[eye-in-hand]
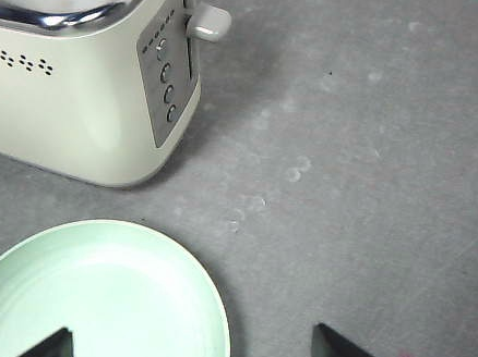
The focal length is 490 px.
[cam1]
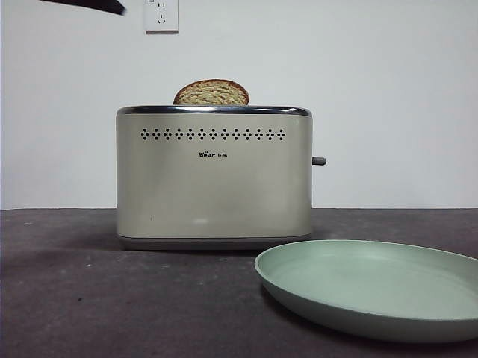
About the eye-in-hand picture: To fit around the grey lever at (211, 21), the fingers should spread 3cm.
